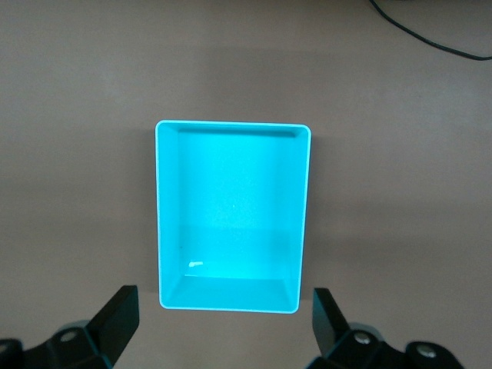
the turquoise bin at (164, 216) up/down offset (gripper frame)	down: 3 cm
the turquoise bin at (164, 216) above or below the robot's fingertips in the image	above
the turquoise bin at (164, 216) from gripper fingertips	37 cm
